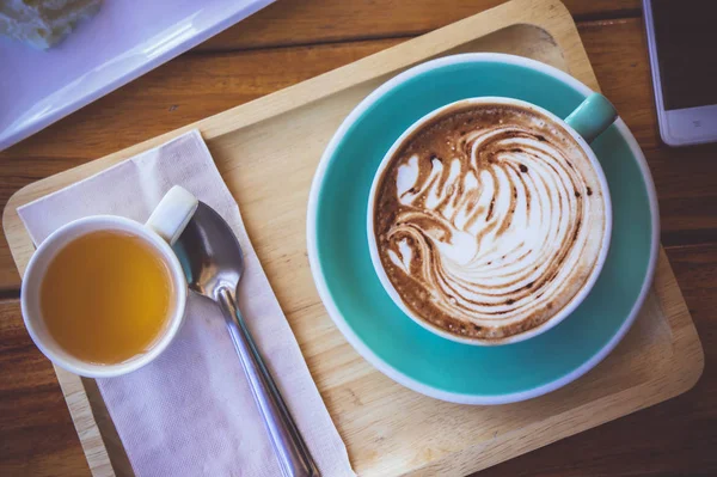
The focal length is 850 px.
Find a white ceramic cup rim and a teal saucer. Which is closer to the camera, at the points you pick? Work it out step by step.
White ceramic cup rim: at (558, 313), depth ~ 33.7 cm
Teal saucer: at (388, 319), depth ~ 37.3 cm
Comparison: 33.7 < 37.3
Closer: white ceramic cup rim
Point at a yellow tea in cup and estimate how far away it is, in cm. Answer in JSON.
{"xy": [106, 297], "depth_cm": 37.2}
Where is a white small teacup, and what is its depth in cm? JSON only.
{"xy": [151, 237], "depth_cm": 35.2}
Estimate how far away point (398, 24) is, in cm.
41.2
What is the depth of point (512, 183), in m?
0.344
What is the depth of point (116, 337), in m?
0.372
